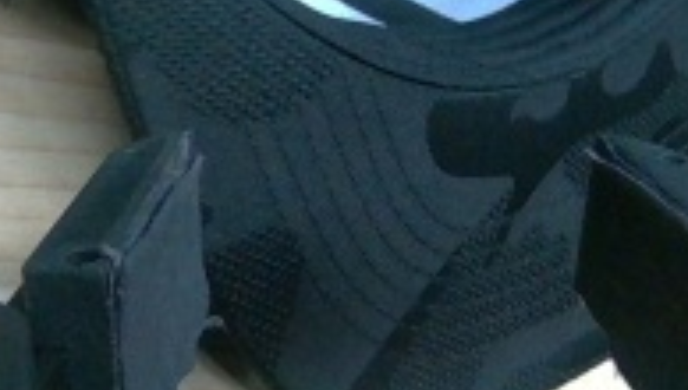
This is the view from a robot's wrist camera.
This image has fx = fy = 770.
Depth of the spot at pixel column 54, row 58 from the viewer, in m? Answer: 0.17
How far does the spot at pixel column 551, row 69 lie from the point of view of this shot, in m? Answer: 0.15
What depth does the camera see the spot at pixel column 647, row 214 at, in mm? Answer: 88
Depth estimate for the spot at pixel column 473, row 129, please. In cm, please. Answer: 14
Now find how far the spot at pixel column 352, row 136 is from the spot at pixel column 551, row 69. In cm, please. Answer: 5
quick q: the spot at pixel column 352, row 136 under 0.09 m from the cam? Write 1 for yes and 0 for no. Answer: 0
